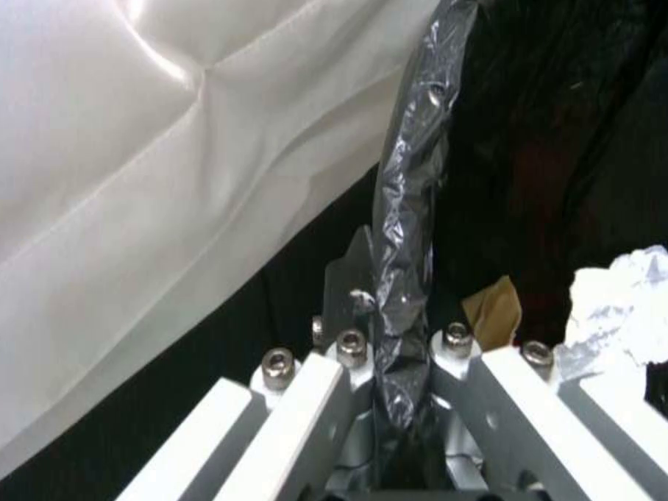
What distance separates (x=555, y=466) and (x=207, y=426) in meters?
0.07

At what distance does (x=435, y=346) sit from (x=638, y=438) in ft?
0.15

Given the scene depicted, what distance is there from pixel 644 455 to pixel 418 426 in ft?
0.15

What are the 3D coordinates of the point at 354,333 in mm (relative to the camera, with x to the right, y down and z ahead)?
(6, 18, 101)

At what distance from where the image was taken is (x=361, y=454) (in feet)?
0.32

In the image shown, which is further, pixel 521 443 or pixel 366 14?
pixel 366 14

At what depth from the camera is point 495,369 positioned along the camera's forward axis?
8.1cm

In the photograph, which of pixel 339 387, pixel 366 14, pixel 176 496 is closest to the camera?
pixel 176 496

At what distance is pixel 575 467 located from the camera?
0.06 metres

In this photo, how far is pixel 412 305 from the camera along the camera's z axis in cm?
9.7

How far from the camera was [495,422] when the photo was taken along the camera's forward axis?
0.267 feet

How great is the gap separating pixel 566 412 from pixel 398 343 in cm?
3.8

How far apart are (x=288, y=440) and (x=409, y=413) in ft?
0.12

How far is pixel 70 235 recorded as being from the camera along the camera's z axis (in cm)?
10.9

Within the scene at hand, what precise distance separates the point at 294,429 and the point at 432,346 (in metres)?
0.04

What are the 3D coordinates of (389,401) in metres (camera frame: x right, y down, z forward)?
(0.014, 0.029, 0.091)

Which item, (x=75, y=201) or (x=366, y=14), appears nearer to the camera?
(x=75, y=201)

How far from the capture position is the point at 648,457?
64mm

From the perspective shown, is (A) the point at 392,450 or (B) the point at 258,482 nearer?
(B) the point at 258,482

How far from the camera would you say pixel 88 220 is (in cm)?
11.0

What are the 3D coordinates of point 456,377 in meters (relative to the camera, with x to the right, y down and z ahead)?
(0.032, 0.025, 0.092)

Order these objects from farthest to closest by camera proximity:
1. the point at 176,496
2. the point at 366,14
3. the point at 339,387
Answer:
the point at 366,14 > the point at 339,387 > the point at 176,496

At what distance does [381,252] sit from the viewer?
0.10 m
